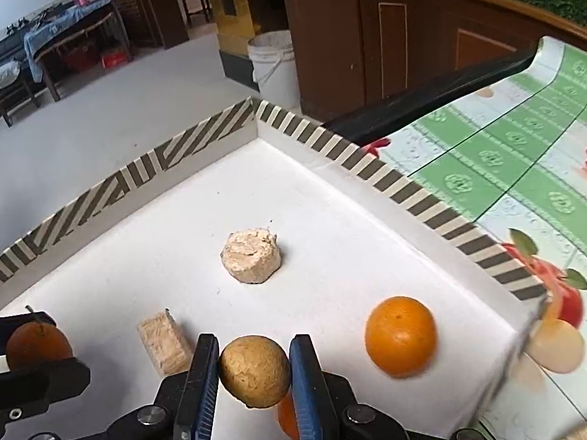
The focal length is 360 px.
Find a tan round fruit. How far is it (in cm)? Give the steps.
Pixel: (252, 369)
Edge pixels: (254, 335), (254, 408)
Size in pixels = 408 - 335 = 73 px
Physical size ~ 2.4 cm
Distance from the camera = focal length * physical size / size in pixels = 360 * 2.4 / 73 = 11.8 cm
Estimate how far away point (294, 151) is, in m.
0.236
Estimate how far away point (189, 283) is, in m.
0.198
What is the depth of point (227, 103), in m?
1.970
